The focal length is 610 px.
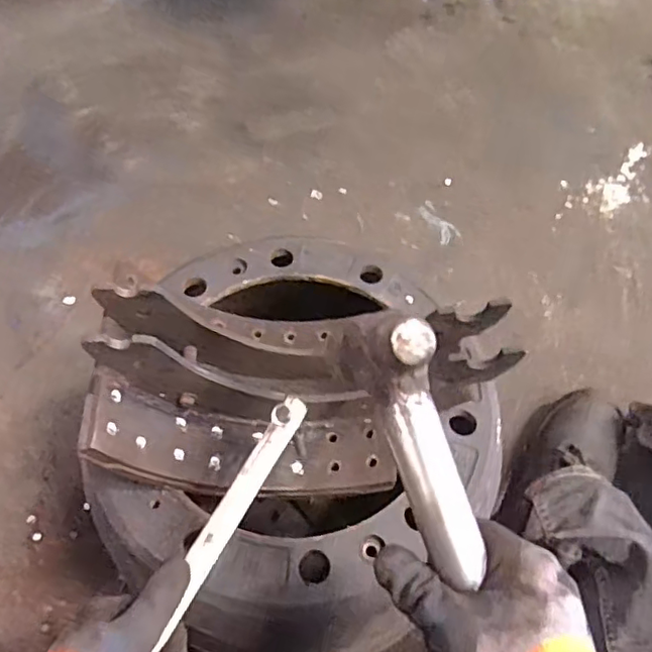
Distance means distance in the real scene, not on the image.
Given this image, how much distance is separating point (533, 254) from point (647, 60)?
73.0 centimetres

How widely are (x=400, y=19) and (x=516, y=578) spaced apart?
1423mm

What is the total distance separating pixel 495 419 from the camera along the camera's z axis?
596 millimetres

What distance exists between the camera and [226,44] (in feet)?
4.425

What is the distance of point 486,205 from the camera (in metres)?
1.116

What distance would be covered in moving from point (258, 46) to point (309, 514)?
1.052 m

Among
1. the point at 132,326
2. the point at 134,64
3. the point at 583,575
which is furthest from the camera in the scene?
the point at 134,64

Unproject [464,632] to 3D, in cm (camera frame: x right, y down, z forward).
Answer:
(7.0, 15.4, 30.6)

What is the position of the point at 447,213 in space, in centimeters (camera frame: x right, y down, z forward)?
(22.1, -20.4, 110.4)

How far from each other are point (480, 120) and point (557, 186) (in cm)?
23.6

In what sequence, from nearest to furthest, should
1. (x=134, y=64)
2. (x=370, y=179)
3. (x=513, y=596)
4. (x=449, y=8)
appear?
1. (x=513, y=596)
2. (x=370, y=179)
3. (x=134, y=64)
4. (x=449, y=8)

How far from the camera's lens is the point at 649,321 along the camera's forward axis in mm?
999

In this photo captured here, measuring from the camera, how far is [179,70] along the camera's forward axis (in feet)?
4.187

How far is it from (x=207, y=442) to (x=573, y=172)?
3.081 ft

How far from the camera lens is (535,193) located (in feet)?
3.730

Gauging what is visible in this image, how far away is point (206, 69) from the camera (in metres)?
1.293

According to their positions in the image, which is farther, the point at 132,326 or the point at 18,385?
the point at 18,385

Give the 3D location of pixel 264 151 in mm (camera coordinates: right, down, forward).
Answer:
(-119, -339, 1184)

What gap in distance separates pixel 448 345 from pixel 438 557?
27.1cm

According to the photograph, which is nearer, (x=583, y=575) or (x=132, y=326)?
(x=132, y=326)

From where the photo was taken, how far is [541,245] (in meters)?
1.063

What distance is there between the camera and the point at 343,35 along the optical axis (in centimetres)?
141.1

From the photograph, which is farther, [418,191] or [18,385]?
[418,191]
